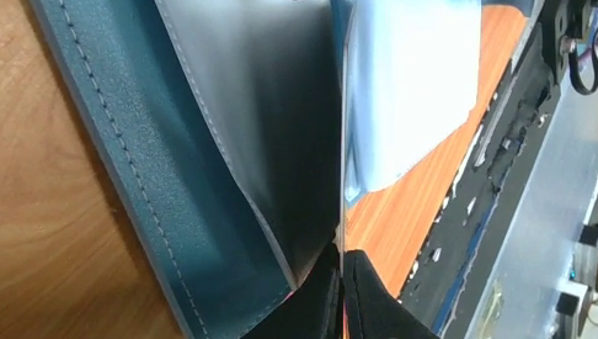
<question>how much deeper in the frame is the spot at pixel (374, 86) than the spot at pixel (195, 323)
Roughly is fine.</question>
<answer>about 3 cm</answer>
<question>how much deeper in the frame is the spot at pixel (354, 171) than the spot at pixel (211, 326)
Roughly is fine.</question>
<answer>about 3 cm</answer>
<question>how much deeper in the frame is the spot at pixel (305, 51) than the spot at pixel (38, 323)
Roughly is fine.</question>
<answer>about 4 cm</answer>
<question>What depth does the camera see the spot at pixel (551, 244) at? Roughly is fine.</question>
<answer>about 54 cm</answer>
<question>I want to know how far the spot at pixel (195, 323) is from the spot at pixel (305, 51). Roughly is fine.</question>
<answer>about 7 cm</answer>
